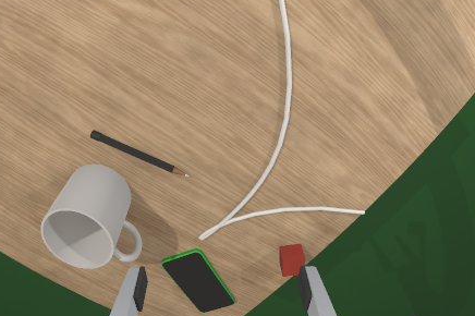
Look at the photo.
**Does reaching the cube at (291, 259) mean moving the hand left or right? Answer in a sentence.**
The lateral correction needed for the cube at (291, 259) is to the right.

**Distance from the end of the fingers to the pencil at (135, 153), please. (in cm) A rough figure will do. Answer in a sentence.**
The distance from the fingertips to the pencil at (135, 153) is 28 cm.

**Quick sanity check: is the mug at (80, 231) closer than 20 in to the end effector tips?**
Yes

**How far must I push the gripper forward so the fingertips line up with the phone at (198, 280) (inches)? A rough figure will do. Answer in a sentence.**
Projected onto the approach axis, the distance from the fingertips to the phone at (198, 280) comes to 10 in.

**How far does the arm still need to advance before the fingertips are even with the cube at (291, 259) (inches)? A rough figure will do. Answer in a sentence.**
The cube at (291, 259) lies ahead of the gripper tips, along the gripper axis, by 9 in.

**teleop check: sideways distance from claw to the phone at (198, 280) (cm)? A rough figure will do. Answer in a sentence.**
Lining my fingers up with the phone at (198, 280) takes a sideways move of 4 cm left.

